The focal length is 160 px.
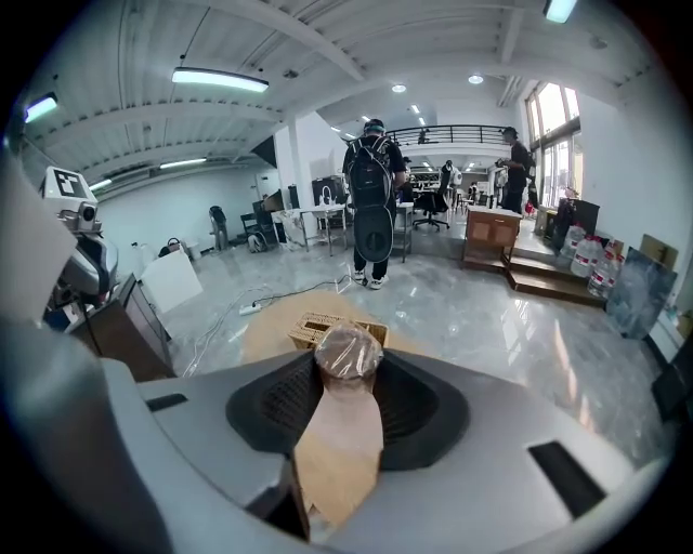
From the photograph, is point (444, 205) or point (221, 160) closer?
point (444, 205)

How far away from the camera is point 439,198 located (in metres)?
2.383

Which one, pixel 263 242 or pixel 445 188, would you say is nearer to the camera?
pixel 445 188

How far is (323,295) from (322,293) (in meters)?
0.030

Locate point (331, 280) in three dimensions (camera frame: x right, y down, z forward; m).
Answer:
(-0.207, 0.109, 1.995)

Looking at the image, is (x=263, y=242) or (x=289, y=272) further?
(x=263, y=242)

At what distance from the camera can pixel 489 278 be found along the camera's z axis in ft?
5.363

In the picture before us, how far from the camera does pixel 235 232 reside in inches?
203.57

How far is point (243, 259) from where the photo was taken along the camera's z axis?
318.9 centimetres

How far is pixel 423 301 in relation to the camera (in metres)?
1.461

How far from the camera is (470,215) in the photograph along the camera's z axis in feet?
5.261

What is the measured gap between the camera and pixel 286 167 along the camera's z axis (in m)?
3.475

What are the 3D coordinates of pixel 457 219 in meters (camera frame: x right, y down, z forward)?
(2.711, -1.320, 3.535)

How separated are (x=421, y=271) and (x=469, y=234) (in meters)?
0.755

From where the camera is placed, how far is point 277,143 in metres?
3.145

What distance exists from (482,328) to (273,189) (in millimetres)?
7454

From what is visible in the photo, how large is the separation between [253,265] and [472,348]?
323.5cm

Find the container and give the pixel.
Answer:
(348, 345)
